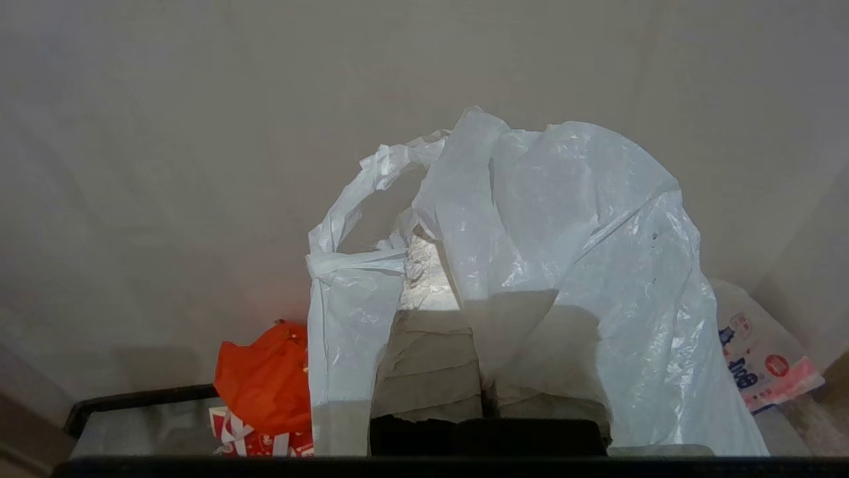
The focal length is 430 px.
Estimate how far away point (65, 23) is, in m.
0.482
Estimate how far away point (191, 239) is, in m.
0.705
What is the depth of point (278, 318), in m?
0.864
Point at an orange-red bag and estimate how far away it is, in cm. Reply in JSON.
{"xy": [261, 369], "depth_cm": 74.0}
